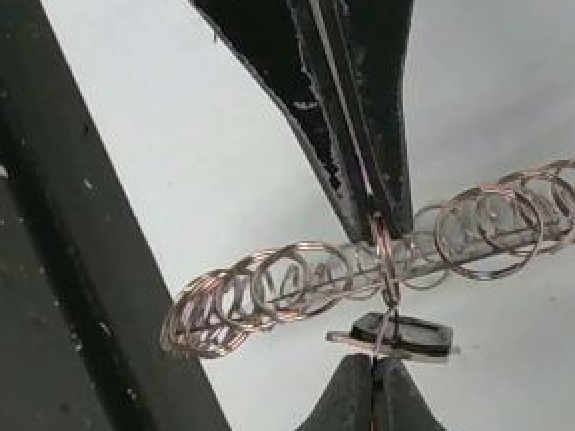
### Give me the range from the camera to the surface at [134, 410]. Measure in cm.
31.9 centimetres

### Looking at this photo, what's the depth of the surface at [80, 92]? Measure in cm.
33.0 centimetres

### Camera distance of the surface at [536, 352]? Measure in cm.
27.7 centimetres

